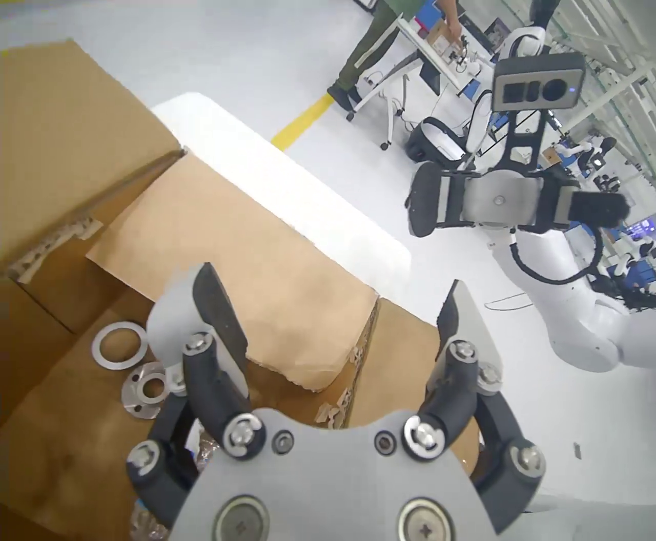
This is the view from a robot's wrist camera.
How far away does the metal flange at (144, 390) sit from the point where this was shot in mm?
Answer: 244 millimeters
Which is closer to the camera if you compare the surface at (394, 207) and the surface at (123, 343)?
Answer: the surface at (123, 343)
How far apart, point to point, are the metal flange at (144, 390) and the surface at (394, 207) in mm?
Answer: 1870 millimeters
